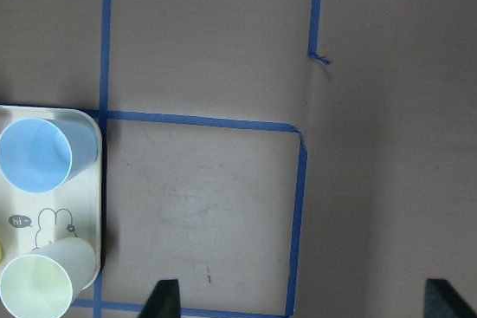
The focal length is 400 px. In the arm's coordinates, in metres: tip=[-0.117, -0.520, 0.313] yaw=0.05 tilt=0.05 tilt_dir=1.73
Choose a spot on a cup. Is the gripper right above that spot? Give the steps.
Cup: at (42, 280)
Where the gripper would land: (289, 174)
Error right in the picture ≈ -0.294 m
Error up in the picture ≈ -0.117 m
Picture right, in the arm's axes = (cos(yaw), sin(yaw)) = (cos(0.05), sin(0.05)) = (0.999, 0.050)
Picture up, in the arm's axes = (-sin(yaw), cos(yaw)) = (-0.050, 0.999)
Move = error right * picture right + error up * picture up = -0.294 * (0.999, 0.050) + (-0.117) * (-0.050, 0.999) = (-0.288, -0.132) m
Target = tip + move = (-0.117, -0.520) + (-0.288, -0.132) = (-0.405, -0.652) m
Distance to move = sqrt((-0.288)^2 + (-0.132)^2) = 0.317 m
Lined up (within 0.02 m)? 0.317 >= 0.02, so no
